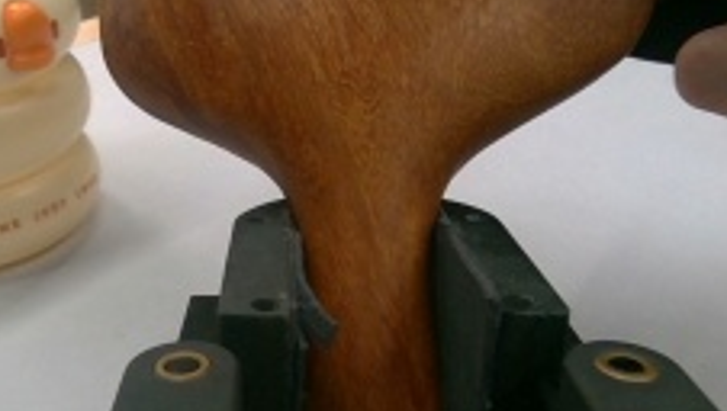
For this image, is the camera closer to the orange beak at column 30, row 30 or not, when compared with the point at column 303, row 52? Answer yes or no.
No
Which has more distance from the camera: the point at column 136, row 120 or the point at column 85, row 174? Answer in a sentence.
Between the point at column 85, row 174 and the point at column 136, row 120, the object deeper in the scene is the point at column 136, row 120.
I need to know if the point at column 493, row 280 is closer than 4 inches to the camera. Answer yes or no.
Yes
The point at column 580, row 123 farther than the point at column 538, row 223 by? [inches] Answer in a sentence.
Relative to the camera, the point at column 580, row 123 is deeper than the point at column 538, row 223 by 3.7 inches.
From the point at column 410, row 146, how far is the orange beak at column 30, row 30? [inches] Answer in a sentence.
The point at column 410, row 146 and the orange beak at column 30, row 30 are 6.9 inches apart.
Camera distance of the point at column 410, row 146? [inches] Answer in a sentence.
The point at column 410, row 146 is at a depth of 3.4 inches.
What is the direct line distance between the point at column 580, row 123 and the point at column 493, row 280? [inches] Answer in a sentence.
The Euclidean distance from the point at column 580, row 123 to the point at column 493, row 280 measures 13.5 inches.
